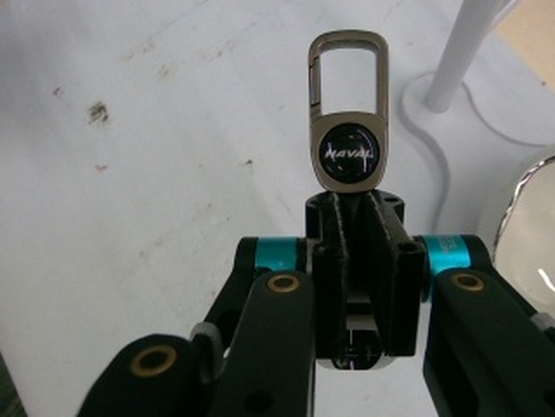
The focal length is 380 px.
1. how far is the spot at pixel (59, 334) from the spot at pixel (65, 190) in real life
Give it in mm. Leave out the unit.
124
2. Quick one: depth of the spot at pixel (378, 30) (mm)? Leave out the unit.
335
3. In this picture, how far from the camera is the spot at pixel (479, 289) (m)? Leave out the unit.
0.067
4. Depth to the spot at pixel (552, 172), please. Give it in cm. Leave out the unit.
21.1
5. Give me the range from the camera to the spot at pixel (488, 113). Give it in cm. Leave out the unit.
29.5
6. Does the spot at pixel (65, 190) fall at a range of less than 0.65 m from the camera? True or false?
True.
